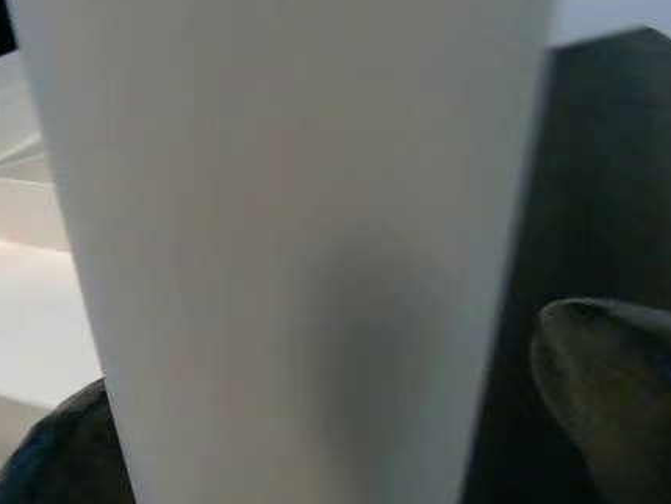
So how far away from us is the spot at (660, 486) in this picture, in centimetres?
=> 7.0
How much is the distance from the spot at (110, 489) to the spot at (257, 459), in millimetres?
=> 21
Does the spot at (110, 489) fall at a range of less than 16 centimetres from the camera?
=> yes
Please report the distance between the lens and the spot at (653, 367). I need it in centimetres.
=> 7.6
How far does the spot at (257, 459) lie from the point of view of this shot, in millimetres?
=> 56
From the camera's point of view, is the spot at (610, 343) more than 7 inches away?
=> no
